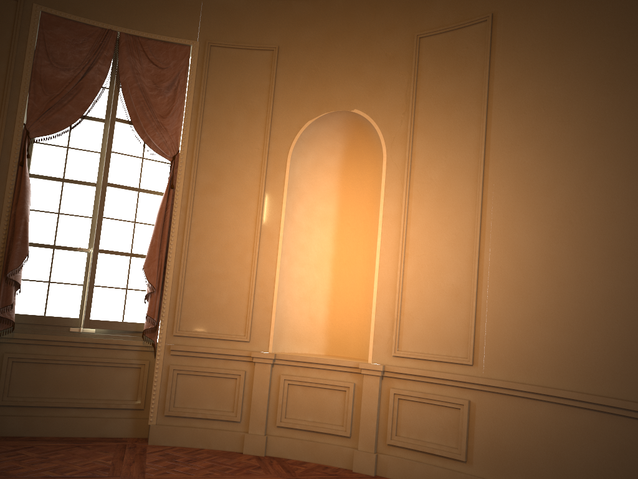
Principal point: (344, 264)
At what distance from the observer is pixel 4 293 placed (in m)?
4.59

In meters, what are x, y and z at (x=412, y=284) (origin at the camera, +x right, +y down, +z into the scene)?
(0.57, 0.16, 4.58)

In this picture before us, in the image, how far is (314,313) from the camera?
210 inches

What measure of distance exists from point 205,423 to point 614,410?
11.0 ft

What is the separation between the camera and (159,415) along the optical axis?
4.94m

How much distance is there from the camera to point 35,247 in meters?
4.97

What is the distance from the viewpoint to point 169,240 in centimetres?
509

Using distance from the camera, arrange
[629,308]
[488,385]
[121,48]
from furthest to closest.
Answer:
[121,48] > [488,385] > [629,308]

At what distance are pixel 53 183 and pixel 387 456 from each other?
12.6 ft

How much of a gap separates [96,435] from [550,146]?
4.53m

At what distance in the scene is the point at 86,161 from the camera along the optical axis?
16.9 feet

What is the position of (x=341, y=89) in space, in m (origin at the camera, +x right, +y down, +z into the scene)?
(-0.03, -1.62, 5.12)

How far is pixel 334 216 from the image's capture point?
17.9ft

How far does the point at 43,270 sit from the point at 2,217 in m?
0.58

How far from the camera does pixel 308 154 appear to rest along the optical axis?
5.37 m

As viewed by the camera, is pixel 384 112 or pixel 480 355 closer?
pixel 480 355

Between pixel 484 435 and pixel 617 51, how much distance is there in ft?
9.14

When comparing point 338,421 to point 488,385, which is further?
point 338,421

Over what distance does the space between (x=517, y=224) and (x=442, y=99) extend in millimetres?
1320

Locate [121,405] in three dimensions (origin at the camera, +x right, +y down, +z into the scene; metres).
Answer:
(-2.05, 1.29, 5.08)

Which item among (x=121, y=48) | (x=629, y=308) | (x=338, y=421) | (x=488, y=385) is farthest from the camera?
(x=121, y=48)

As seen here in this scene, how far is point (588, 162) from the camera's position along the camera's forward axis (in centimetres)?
371

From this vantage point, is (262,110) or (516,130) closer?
(516,130)
